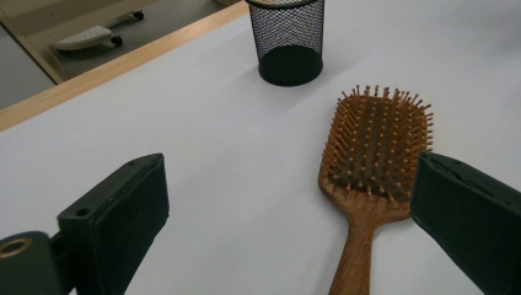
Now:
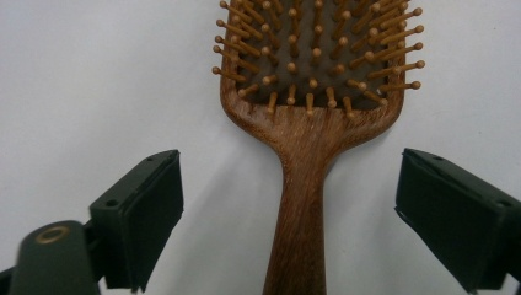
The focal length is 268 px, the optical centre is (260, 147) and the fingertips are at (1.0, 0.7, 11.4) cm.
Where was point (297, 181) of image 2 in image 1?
[357, 231]
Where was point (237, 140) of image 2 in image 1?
[321, 208]
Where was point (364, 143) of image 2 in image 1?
[399, 221]
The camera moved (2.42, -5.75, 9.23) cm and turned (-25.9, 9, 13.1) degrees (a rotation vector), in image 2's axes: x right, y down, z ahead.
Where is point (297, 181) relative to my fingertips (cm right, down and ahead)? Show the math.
In image 1: (357, 231)
Lens distortion: small
With the camera's turn undone = (357, 231) rotated by (25.9, -9, -13.1) degrees = (312, 89)
Disparity in y = 89 − 181 = -92 px
Pixels from centre = 89 − 147 = -58 px
Depth = (focal length × move down − pixels from centre × move ahead) ÷ disparity = (268 × (-5.75) − (-58) × 9.23) ÷ (-92) = (-1541 − (-535.34)) ÷ (-92) = -1005.66 ÷ (-92) = 10.9 cm
Right of the camera = (x − centre x) × depth ÷ focal length = (297 − 260) × 10.9 ÷ 268 = 1.5 cm
Down from the camera = (y − centre y) × depth ÷ focal length = (181 − 147) × 10.9 ÷ 268 = 1.4 cm
From the fingertips = (right, down, depth) − fingertips = (1.5, 1.4, 10.9) − (1.0, 0.7, 11.4) = (0.5, 0.7, -0.5) cm
Is that point where the fingertips would close? yes
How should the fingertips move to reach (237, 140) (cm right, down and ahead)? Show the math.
In image 1: (321, 208)
Lens distortion: small
With the camera's turn undone = (321, 208) rotated by (25.9, -9, -13.1) degrees = (276, 75)
Disparity in y = 75 − 140 = -65 px
Pixels from centre = 75 − 147 = -72 px
Depth = (focal length × move down − pixels from centre × move ahead) ÷ disparity = (268 × (-5.75) − (-72) × 9.23) ÷ (-65) = (-1541 − (-664.56)) ÷ (-65) = -876.44 ÷ (-65) = 13.5 cm
Right of the camera = (x − centre x) × depth ÷ focal length = (237 − 260) × 13.5 ÷ 268 = -1.2 cm
Down from the camera = (y − centre y) × depth ÷ focal length = (140 − 147) × 13.5 ÷ 268 = -0.4 cm
From the fingertips = (right, down, depth) − fingertips = (-1.2, -0.4, 13.5) − (1.0, 0.7, 11.4) = (-2.2, -1.1, 2.1) cm
Is that point where the fingertips would close? no
